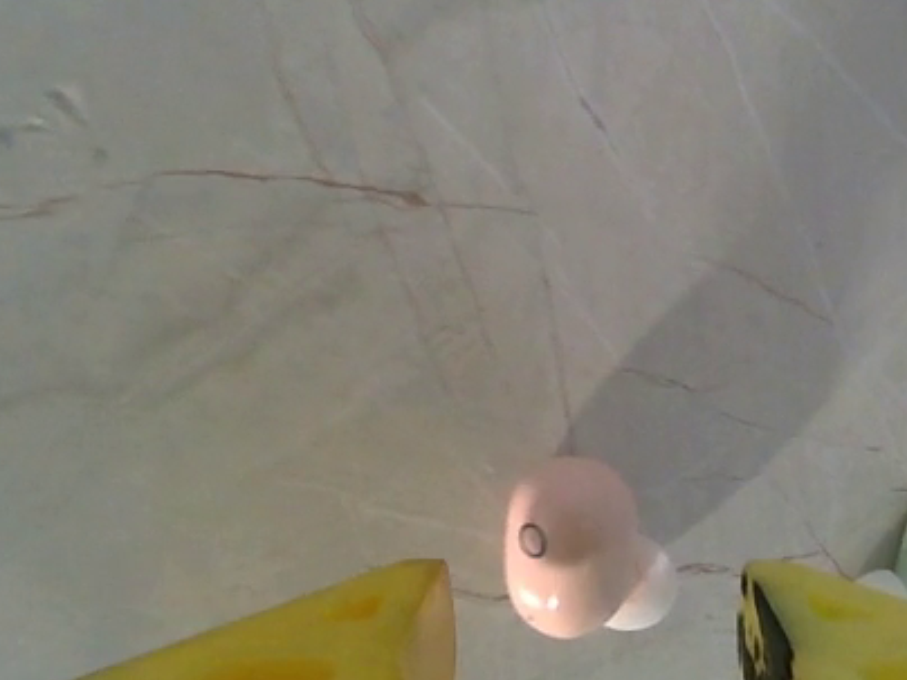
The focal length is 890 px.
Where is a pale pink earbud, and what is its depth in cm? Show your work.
Pixel: (580, 568)
Edges: (590, 461), (590, 631)
Size in pixels = 631 − 461 = 170 px
True size ≈ 2.0 cm
Distance = focal length × true size ÷ size in pixels = 890 × 2.0 ÷ 170 = 10.5 cm
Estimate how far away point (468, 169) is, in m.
0.100
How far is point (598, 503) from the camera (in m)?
0.109
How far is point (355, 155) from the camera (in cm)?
9.5
